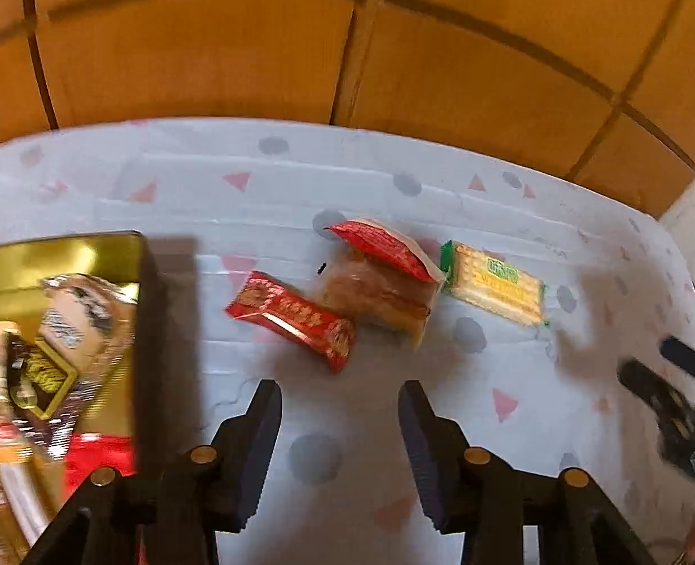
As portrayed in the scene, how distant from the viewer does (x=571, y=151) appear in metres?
0.421

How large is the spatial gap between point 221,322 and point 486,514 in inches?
7.43

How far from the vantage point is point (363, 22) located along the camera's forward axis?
28.2 cm

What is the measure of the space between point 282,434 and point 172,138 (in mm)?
296

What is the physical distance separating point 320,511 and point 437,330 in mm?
147

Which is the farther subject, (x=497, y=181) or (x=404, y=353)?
(x=497, y=181)

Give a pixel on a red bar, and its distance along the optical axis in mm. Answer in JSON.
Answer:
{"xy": [291, 320], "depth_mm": 203}

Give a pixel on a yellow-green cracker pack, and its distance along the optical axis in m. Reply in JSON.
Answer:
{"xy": [496, 283], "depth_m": 0.261}

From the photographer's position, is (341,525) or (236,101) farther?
(236,101)

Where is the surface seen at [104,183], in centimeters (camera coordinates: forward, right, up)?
(24.9, -21.9, 9.2)

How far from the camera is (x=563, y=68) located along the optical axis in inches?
12.24

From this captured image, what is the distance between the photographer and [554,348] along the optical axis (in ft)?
0.853

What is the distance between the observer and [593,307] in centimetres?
30.2

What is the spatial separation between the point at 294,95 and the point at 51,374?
352mm

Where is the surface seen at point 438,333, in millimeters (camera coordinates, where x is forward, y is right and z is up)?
(243, 66, -36)

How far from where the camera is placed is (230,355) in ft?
0.649

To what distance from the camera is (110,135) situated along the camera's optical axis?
0.943ft

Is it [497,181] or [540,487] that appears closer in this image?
[540,487]

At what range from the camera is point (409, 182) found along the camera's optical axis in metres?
0.326

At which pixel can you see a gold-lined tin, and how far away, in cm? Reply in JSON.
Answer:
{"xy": [118, 246], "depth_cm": 17.1}
